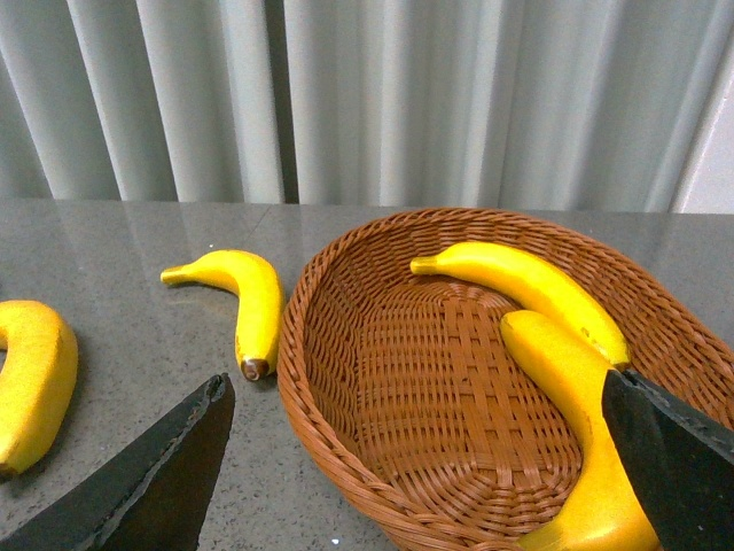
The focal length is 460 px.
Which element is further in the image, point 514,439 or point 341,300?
point 341,300

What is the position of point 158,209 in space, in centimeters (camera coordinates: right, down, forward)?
(-28.6, -9.8, 62.0)

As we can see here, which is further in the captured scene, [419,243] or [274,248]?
[274,248]

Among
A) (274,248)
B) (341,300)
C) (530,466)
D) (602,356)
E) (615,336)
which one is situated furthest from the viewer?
(274,248)

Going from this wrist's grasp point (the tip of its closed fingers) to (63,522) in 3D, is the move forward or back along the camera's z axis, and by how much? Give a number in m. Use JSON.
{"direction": "back", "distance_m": 0.040}

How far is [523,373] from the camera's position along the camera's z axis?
319mm

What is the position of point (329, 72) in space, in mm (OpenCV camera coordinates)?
(-49, -265, 580)

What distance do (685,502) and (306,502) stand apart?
0.21 meters

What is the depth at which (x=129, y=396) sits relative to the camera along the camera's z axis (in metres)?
0.32

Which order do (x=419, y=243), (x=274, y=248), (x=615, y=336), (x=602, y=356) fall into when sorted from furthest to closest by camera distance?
1. (x=274, y=248)
2. (x=419, y=243)
3. (x=615, y=336)
4. (x=602, y=356)

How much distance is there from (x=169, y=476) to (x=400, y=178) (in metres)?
0.59

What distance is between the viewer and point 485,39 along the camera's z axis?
0.55m

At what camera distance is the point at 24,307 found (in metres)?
0.34

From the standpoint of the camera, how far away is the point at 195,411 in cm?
8.4

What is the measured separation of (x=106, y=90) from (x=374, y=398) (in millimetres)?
550

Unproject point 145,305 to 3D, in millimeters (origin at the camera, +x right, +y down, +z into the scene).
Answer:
(-203, 23, 413)

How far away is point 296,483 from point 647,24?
2.090 feet

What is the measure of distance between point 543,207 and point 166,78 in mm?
543

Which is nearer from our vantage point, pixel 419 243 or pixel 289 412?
pixel 289 412

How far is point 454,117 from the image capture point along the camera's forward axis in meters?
0.61

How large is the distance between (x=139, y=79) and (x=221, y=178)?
0.16 meters

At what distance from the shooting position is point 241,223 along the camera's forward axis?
580 mm

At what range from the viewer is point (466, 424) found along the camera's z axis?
0.923ft

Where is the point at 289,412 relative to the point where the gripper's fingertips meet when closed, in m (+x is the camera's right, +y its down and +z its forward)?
(-0.046, 0.041, 0.118)

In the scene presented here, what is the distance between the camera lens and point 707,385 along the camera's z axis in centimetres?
25.8

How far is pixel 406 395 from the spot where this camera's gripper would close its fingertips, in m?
0.21

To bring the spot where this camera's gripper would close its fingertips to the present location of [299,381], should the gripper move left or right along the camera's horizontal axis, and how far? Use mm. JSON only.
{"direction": "left", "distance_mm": 43}
